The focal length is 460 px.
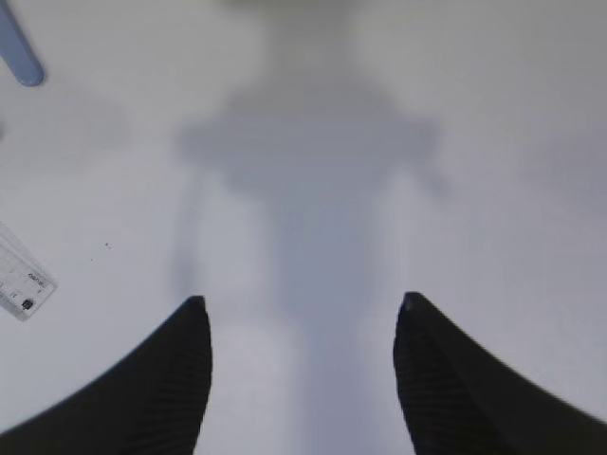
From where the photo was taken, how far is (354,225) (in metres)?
0.304

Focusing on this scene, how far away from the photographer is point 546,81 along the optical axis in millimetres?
312

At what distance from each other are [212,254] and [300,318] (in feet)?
0.230

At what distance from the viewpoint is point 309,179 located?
0.303 m

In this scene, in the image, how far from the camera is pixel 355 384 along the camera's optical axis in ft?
0.993

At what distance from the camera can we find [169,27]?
29.9 centimetres

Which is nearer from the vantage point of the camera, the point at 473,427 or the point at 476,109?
the point at 473,427

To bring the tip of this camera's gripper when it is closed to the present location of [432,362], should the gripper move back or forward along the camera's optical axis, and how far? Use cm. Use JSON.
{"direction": "back", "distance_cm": 2.9}

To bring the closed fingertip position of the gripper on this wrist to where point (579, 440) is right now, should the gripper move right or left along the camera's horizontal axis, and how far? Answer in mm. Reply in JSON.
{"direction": "right", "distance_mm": 37}

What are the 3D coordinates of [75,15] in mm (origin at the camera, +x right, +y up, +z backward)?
(-145, 123, -296)

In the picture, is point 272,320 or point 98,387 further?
point 272,320

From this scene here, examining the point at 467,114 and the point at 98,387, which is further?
the point at 467,114

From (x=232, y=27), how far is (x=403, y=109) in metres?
0.123

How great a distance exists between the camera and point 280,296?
300mm

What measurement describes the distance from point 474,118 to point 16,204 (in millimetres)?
297

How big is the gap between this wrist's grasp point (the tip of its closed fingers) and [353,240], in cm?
18.6

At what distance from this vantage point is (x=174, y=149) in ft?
0.978

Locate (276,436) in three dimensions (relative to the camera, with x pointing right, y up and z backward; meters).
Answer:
(-0.019, -0.145, -0.299)

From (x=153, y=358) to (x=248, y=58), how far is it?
0.821ft

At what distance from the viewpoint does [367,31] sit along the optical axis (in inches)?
12.05

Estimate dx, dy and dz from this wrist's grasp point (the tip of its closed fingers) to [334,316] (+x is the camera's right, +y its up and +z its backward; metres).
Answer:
(0.020, -0.044, -0.181)

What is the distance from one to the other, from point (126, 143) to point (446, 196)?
20.9cm

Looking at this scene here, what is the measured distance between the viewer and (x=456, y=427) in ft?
0.264

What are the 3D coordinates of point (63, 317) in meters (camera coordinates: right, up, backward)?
(-0.151, -0.067, -0.292)

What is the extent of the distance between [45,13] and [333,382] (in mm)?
298
